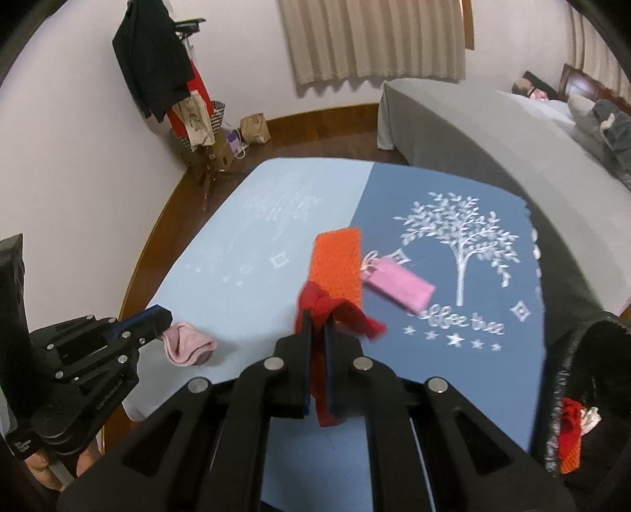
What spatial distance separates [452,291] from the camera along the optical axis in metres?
0.267

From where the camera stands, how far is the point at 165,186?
1.250m

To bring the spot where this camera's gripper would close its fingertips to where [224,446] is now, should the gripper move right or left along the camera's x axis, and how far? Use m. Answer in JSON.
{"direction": "left", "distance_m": 0.022}

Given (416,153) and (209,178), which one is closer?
(416,153)

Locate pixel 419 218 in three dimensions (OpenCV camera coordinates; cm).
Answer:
(16.1, -6.3, 35.1)

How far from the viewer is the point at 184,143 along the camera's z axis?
1.258m

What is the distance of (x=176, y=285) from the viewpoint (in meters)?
0.348

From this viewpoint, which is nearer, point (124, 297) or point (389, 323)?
point (389, 323)

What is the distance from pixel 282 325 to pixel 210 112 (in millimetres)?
1427

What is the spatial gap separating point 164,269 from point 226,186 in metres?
0.724

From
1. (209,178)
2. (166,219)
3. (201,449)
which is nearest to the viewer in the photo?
(201,449)

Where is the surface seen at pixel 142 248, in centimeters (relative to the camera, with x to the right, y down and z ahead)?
(-89.7, -5.4, 101.6)

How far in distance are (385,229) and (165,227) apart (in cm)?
129.7

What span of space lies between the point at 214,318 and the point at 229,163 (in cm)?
172.2

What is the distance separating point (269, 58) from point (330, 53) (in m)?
0.489

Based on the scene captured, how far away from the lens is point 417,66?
1.431 meters

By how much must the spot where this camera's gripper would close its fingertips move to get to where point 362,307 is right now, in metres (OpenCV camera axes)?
(0.052, 0.020, 0.149)

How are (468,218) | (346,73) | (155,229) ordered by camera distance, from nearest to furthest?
1. (468,218)
2. (155,229)
3. (346,73)

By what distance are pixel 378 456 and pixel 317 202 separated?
0.400 meters

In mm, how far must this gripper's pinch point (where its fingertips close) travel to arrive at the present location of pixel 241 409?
78

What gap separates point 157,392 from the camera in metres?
0.236

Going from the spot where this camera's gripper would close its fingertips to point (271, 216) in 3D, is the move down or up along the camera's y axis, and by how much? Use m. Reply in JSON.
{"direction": "up", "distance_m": 0.109}

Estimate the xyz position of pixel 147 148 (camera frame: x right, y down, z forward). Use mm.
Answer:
(-997, -651, 1056)

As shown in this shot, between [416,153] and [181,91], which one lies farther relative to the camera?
[416,153]

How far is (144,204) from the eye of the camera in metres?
1.050

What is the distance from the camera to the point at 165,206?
4.058 ft

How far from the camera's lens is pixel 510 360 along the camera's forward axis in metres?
0.194
